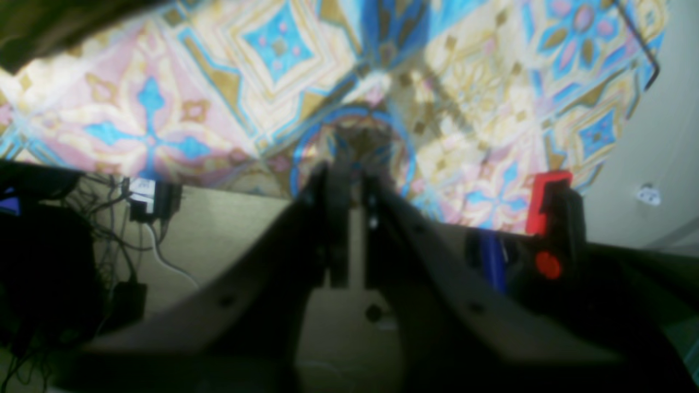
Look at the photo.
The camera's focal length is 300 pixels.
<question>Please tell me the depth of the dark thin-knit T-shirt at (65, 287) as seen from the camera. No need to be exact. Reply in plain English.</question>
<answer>I can't spot any dark thin-knit T-shirt.</answer>
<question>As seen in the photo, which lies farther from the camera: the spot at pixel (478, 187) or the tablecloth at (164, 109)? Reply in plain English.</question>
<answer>Out of the spot at pixel (478, 187) and the tablecloth at (164, 109), the one further from the camera is the spot at pixel (478, 187).</answer>
